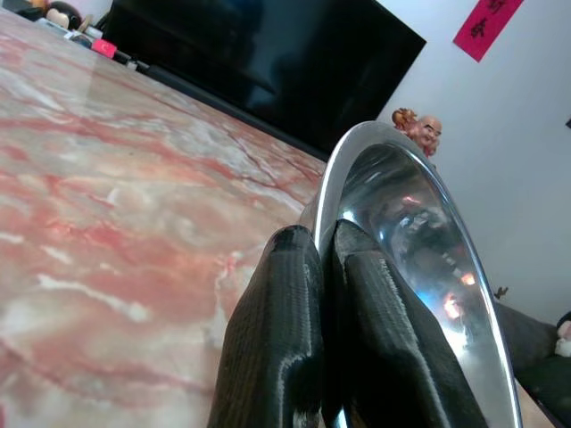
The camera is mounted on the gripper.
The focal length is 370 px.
What is the distance between the surface at column 153, row 146 and the surface at column 28, row 352, measured point to point?
Options: 0.34 metres | 0.70 metres
Answer:
0.34 metres
Quick sanity check: the surface at column 370, row 135 more than 0.2 metres out from the camera?
Options: No | Yes
Answer:
No
How far would I have to move to get from the surface at column 370, row 135 to the surface at column 20, row 207 in a straight line?
Options: 0.08 metres | 0.26 metres | 0.14 metres
Answer:
0.26 metres
Which object has the greater depth, the surface at column 20, row 207 or the surface at column 153, row 146?
Options: the surface at column 153, row 146 | the surface at column 20, row 207
Answer:
the surface at column 153, row 146
What's the straight distance from the surface at column 500, row 404 over to the surface at column 191, row 342?
Options: 0.09 metres | 0.18 metres | 0.13 metres
Answer:
0.18 metres
Distance of the surface at column 500, row 404 from the lens?
Options: 0.09 metres | 0.36 metres | 0.18 metres
Answer:
0.18 metres
Could you estimate how far the surface at column 191, row 342 is from the camera?
Options: 0.24 metres | 0.15 metres | 0.09 metres
Answer:
0.24 metres
